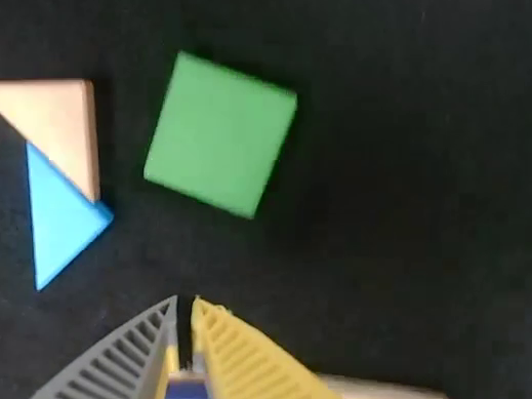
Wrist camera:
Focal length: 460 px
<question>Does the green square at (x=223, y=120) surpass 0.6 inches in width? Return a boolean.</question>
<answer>true</answer>
